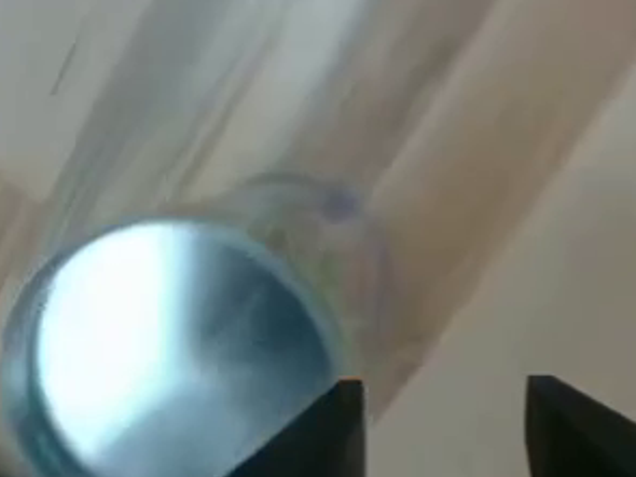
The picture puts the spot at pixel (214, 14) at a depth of 0.231 m.
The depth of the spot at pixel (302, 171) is 0.230 m.
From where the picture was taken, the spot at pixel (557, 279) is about 0.218 m away.
